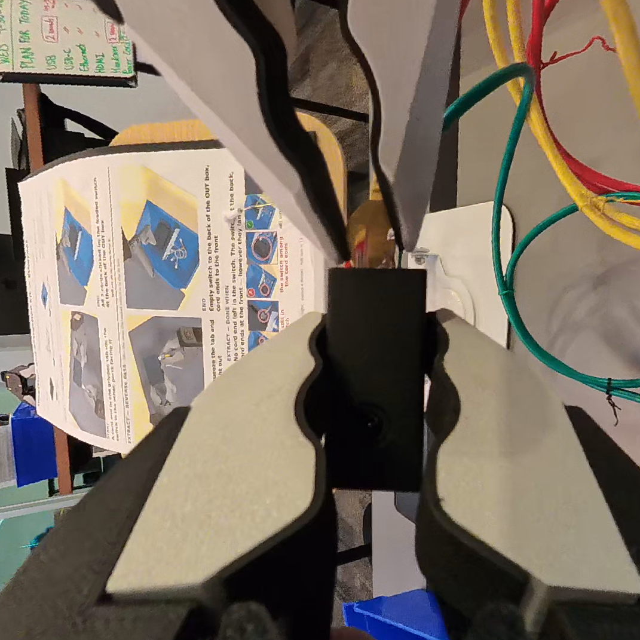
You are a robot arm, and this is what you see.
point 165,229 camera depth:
45.9 centimetres
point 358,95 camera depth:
221.4 centimetres
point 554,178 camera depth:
38.2 centimetres
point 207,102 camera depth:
10.4 centimetres
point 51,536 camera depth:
7.1 centimetres
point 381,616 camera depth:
46.6 centimetres
